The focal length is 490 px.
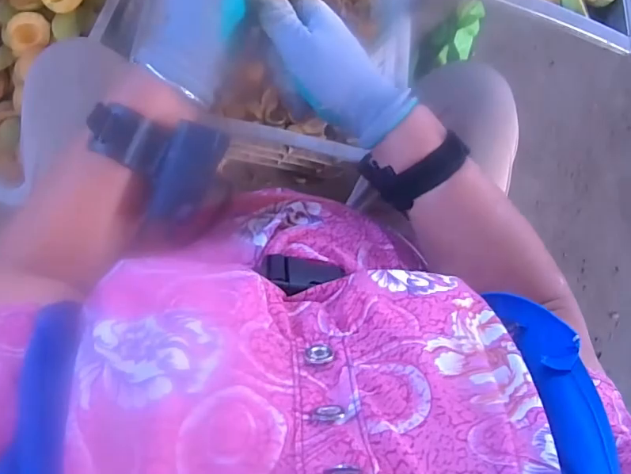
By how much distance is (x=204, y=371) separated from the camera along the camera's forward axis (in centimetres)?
19.4

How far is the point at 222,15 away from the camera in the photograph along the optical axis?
0.975ft

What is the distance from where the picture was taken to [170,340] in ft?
0.654

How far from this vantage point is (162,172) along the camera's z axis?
0.311 m

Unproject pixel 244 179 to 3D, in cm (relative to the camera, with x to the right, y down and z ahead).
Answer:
(-11.8, -9.6, 80.7)

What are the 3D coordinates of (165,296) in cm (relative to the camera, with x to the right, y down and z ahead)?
(-7.3, 3.0, 23.1)

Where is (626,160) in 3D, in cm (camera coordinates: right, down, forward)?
(72.1, -14.8, 93.5)

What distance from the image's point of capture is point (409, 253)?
1.211 feet

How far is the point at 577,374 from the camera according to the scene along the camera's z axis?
23.3cm

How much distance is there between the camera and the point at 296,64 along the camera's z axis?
316mm

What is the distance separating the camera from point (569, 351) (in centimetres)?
24.5

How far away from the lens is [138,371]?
0.189 metres
